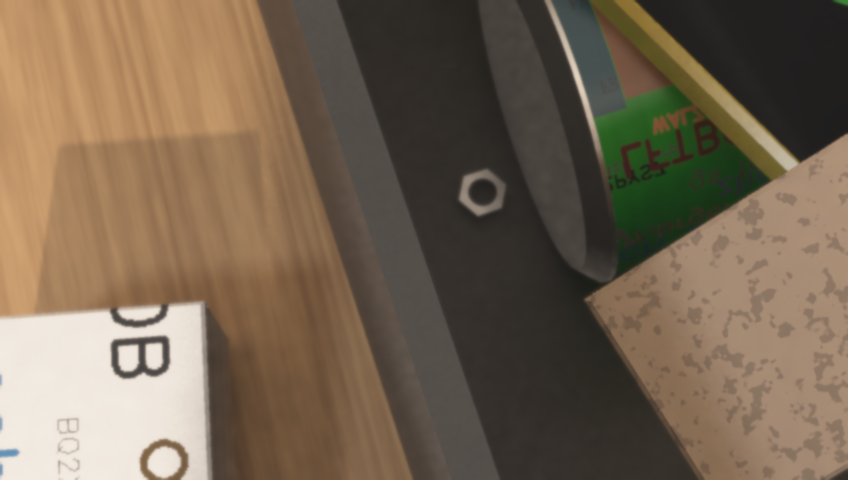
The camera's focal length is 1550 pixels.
Q1. Now find how far the spot at pixel [720, 339] is from the nut seen at [482, 180].
A: 34.0 centimetres B: 21.2 centimetres C: 8.3 centimetres D: 13.3 centimetres
A1. D

Q2. Depth of the spot at pixel [40, 409] from the viewer?
A: 3.1 centimetres B: 14.2 centimetres C: 6.7 centimetres D: 30.3 centimetres
A2. D

Q3. Find the real distance, not the image one, between the spot at pixel [452, 310] and the spot at pixel [40, 409].
A: 17.8 centimetres B: 9.4 centimetres C: 33.6 centimetres
A3. B

